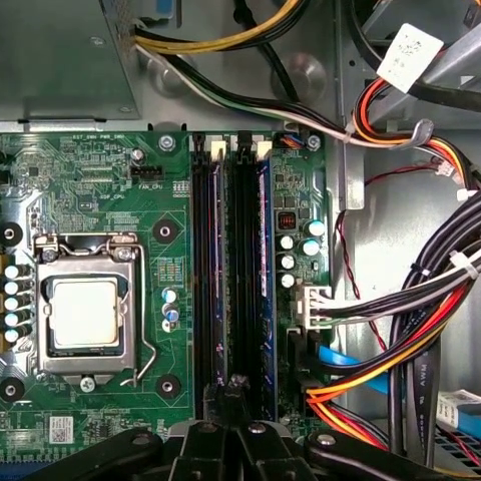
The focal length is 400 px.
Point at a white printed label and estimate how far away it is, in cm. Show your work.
Pixel: (413, 50)
Endpoints: (393, 84), (424, 32)
Apparent size = sqrt((424 - 393)^2 + (84 - 32)^2) = 61 px
True size: about 2.0 cm
Distance from the camera = focal length * true size / apparent size = 400 * 2.0 / 61 = 13.1 cm
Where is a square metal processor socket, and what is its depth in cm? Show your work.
Pixel: (83, 321)
Endpoints: (85, 278), (85, 347)
Apparent size = 347 - 278 = 69 px
True size: about 3.2 cm
Distance from the camera = focal length * true size / apparent size = 400 * 3.2 / 69 = 18.6 cm
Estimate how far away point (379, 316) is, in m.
0.152
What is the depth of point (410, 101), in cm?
14.8
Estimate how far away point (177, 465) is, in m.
0.086
